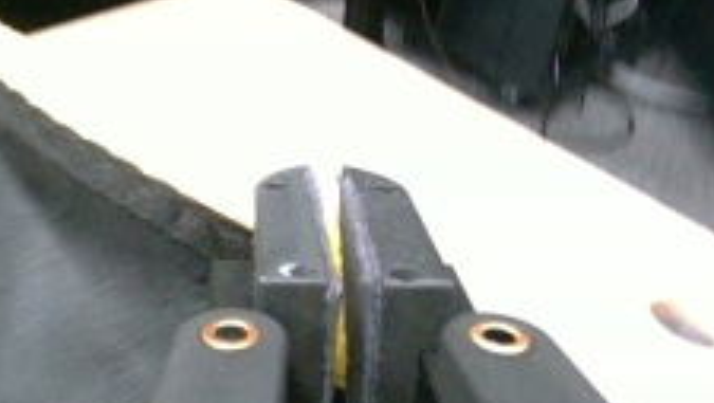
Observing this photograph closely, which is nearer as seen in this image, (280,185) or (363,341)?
(363,341)

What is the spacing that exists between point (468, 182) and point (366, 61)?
18.4 centimetres

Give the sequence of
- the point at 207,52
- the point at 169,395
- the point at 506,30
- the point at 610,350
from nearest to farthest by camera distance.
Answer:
the point at 169,395 < the point at 610,350 < the point at 207,52 < the point at 506,30

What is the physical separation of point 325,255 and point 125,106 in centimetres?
50.4

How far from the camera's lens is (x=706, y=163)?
1.907 metres

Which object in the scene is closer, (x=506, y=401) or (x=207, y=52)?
(x=506, y=401)

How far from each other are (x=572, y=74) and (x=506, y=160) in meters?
1.532

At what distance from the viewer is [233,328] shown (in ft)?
0.234

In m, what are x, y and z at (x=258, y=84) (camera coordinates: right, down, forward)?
(-0.087, -0.103, 0.597)

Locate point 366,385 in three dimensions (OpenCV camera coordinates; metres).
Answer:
(0.001, 0.021, 0.079)

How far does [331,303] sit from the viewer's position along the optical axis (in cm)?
7.7

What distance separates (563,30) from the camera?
1.764 m

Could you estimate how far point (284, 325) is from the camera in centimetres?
7.7

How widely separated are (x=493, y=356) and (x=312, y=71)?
22.51 inches

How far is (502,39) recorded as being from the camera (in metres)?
1.797

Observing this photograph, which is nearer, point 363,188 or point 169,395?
point 169,395

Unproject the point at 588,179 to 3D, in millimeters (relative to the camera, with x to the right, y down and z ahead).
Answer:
(171, -17, 549)

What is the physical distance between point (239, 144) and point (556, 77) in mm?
1534

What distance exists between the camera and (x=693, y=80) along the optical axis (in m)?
2.122

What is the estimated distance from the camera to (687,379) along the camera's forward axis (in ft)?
1.365

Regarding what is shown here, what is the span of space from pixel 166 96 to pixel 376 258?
0.516 meters

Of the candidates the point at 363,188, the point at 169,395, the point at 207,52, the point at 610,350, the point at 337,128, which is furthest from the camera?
the point at 207,52

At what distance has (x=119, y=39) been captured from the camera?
62.5 cm
